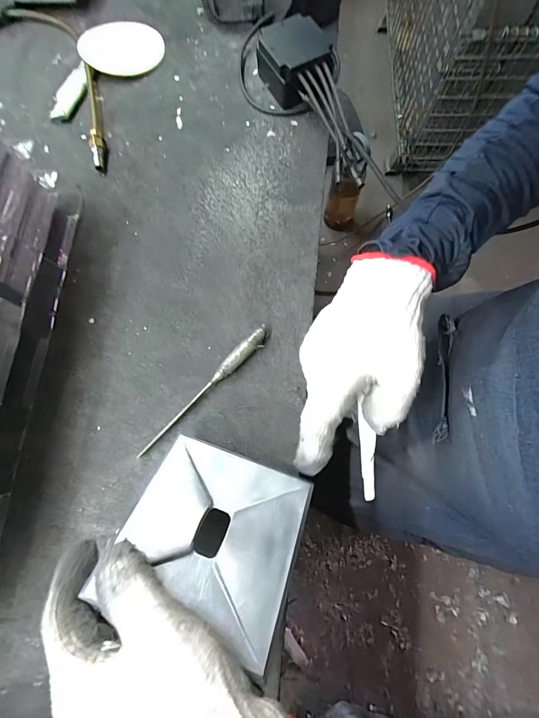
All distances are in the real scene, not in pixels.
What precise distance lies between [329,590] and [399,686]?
0.298m

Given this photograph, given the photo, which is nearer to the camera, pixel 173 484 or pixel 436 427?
pixel 173 484

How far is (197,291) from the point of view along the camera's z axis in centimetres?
36.3

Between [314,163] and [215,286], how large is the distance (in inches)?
8.60

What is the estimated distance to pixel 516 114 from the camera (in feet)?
0.838

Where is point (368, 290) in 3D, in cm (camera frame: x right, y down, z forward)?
(8.2, -5.7, 26.4)

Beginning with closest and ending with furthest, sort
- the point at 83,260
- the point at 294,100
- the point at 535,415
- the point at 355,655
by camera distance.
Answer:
1. the point at 535,415
2. the point at 83,260
3. the point at 294,100
4. the point at 355,655

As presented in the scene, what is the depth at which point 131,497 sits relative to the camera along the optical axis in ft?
1.018

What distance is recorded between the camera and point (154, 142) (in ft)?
1.380

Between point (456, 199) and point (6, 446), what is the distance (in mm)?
466

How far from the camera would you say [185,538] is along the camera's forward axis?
0.237m

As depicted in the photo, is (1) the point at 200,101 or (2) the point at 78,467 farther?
(1) the point at 200,101

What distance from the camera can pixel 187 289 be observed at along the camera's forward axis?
1.195 ft

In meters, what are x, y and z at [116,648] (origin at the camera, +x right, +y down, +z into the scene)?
(-0.088, 0.166, 0.183)

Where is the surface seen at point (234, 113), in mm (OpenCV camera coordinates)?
(-48, -336, 435)

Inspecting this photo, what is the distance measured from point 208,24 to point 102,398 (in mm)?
579

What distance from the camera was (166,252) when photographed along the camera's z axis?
0.381m

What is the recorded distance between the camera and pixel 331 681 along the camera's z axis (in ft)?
2.930

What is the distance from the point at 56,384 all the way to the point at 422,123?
58.69 inches

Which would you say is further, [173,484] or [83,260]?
[83,260]

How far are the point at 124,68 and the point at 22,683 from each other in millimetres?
715

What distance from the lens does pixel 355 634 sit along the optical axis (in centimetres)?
92.9

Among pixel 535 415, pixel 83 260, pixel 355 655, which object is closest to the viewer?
pixel 535 415
